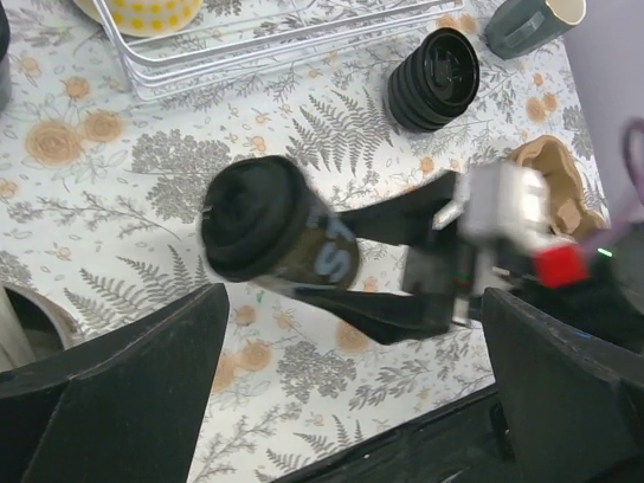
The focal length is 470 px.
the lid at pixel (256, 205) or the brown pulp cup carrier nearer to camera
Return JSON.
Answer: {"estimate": "lid"}
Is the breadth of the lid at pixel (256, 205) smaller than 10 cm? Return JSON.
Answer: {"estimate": true}
